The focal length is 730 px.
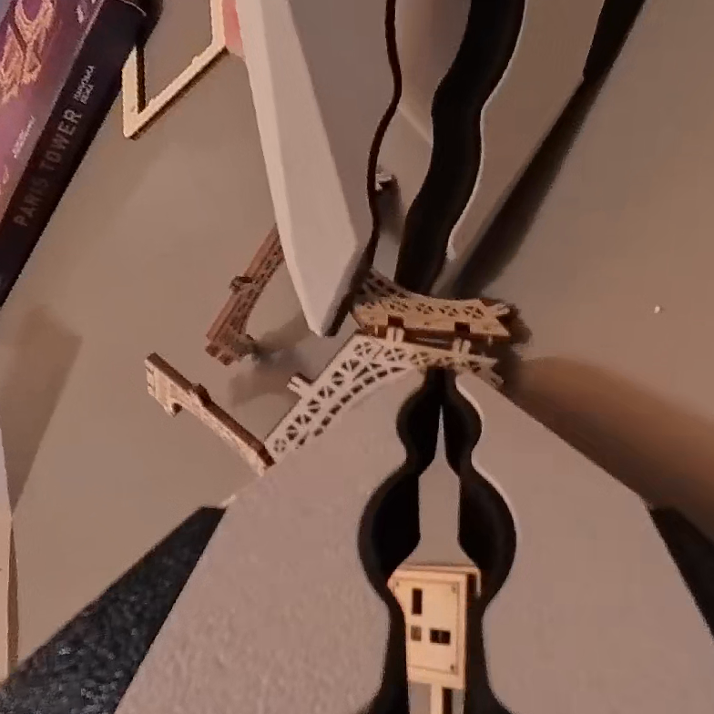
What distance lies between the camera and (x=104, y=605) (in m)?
0.083

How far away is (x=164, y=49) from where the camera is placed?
0.967 feet

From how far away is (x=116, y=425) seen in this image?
0.274 m

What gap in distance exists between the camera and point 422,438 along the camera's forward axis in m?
0.124

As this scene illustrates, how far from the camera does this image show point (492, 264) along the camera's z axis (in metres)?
0.164
